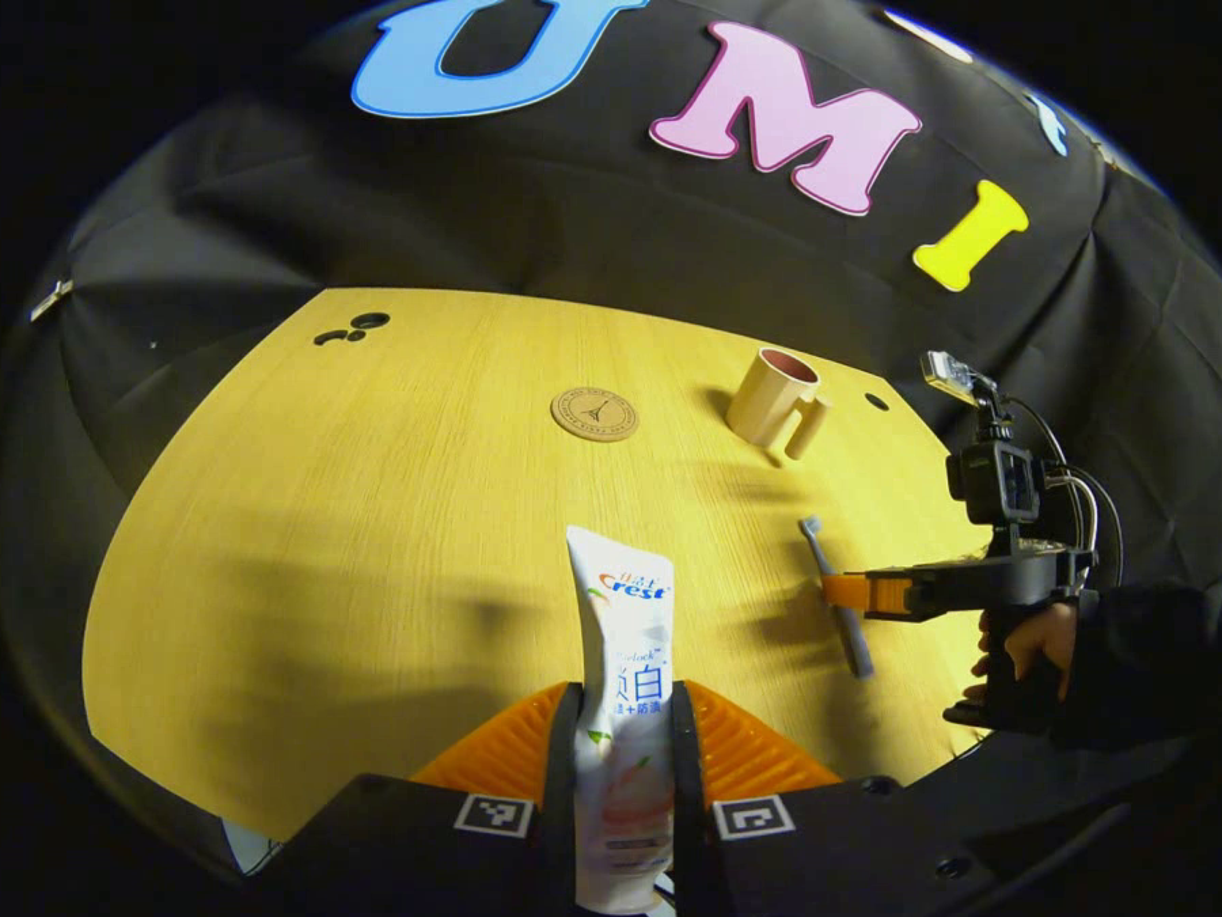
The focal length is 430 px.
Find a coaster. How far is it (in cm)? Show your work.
Position in the image: (592, 412)
Endpoints: (553, 414), (636, 414)
Span in pixels = 636 - 553 = 83 px
Actual span ~ 8.7 cm
Distance from the camera = focal length * actual span / span in pixels = 430 * 8.7 / 83 = 45.1 cm
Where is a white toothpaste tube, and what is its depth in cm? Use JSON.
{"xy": [622, 575], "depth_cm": 13.9}
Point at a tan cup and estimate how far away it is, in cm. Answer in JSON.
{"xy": [778, 389], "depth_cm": 41.9}
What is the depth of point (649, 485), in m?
0.383
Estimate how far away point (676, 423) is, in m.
0.462
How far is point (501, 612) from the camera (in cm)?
26.5
